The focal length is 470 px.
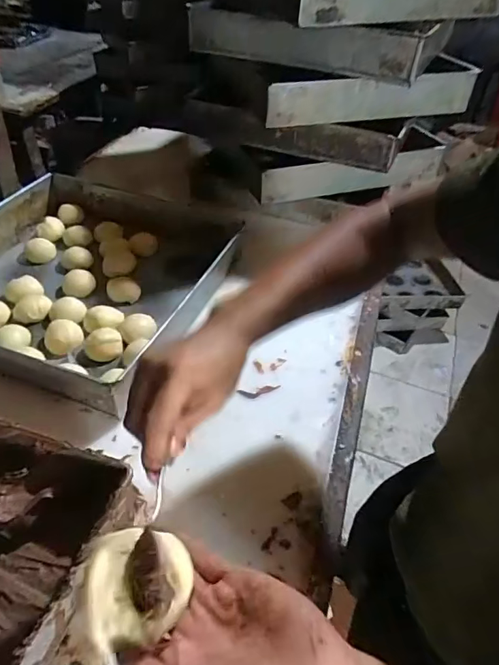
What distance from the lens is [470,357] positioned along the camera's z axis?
1976mm

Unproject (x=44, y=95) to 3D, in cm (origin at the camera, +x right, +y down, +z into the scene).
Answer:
(-68.4, -79.0, 150.9)

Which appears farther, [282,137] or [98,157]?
[98,157]

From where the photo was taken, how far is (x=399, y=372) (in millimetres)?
1853

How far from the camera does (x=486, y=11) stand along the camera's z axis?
0.770 m

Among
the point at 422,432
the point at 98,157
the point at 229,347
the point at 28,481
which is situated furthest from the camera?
the point at 422,432

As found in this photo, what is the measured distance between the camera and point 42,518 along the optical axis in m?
0.450

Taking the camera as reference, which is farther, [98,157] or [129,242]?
[98,157]

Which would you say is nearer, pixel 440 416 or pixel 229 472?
pixel 229 472

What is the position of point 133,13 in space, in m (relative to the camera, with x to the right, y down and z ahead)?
(-0.334, -0.920, 1.303)

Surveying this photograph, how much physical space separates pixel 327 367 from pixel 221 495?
23.7 centimetres

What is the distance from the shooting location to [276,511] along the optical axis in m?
0.496

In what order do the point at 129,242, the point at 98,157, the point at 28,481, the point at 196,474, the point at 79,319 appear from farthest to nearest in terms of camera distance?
the point at 98,157
the point at 129,242
the point at 79,319
the point at 196,474
the point at 28,481

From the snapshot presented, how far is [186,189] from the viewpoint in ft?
3.608

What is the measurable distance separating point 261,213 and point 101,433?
0.549 metres

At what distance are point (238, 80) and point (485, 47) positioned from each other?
21.31 inches

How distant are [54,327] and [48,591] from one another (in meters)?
0.346

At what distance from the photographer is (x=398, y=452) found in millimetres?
1627

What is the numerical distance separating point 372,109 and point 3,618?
832mm

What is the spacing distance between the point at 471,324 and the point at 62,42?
222.4cm

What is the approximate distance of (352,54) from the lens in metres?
0.699

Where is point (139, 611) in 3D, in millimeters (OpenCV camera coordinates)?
(-58, 147, 251)

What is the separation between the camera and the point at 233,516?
0.487m
